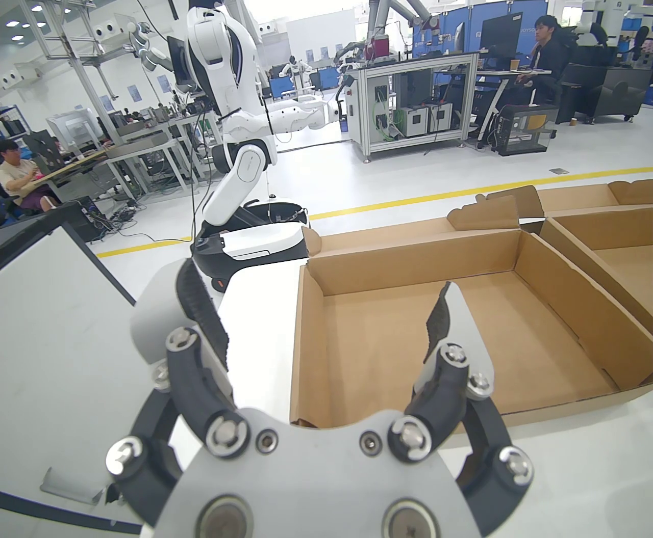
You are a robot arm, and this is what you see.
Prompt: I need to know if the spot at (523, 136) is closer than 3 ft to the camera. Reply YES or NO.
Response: NO.

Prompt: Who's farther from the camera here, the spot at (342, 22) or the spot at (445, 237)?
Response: The spot at (342, 22).

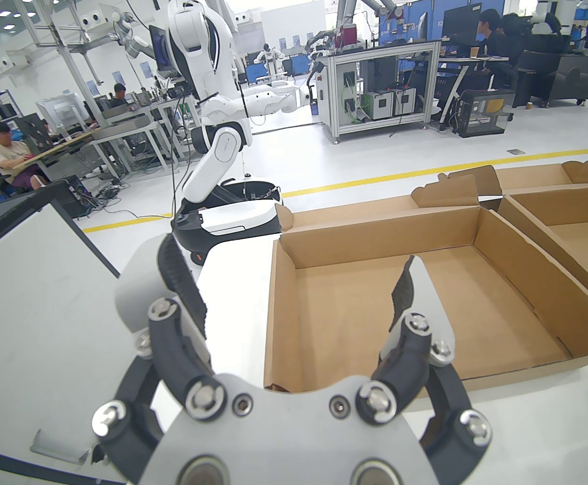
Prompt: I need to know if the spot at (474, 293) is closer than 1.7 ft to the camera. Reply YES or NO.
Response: YES.

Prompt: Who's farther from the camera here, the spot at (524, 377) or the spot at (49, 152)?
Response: The spot at (49, 152).

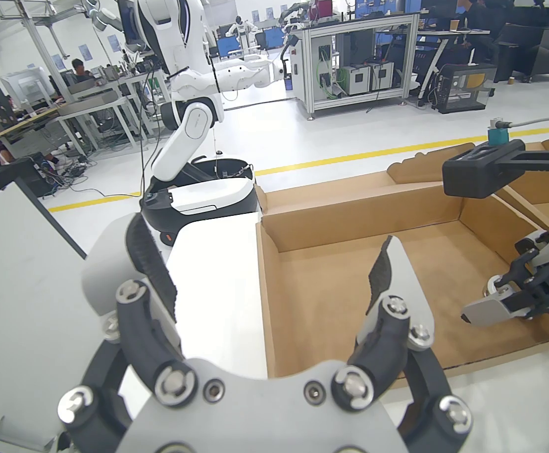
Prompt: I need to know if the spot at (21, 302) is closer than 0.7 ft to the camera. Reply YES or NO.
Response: NO.

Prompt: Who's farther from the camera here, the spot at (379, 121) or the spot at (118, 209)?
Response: The spot at (379, 121).

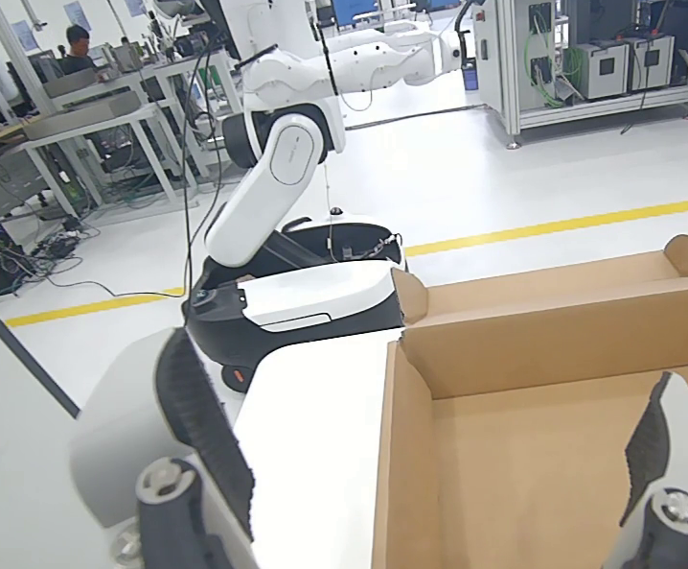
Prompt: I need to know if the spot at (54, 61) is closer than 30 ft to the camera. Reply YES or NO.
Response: YES.

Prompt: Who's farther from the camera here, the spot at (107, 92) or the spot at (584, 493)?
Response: The spot at (107, 92).

